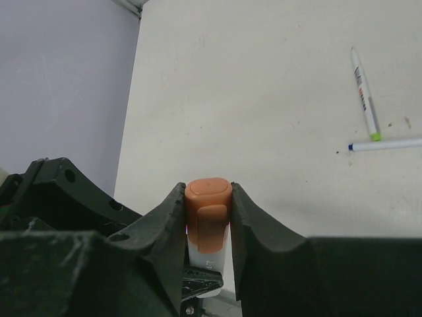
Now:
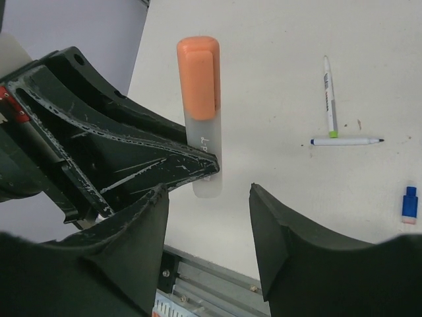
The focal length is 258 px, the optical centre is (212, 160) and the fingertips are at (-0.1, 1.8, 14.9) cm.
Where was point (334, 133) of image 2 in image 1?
[377, 135]
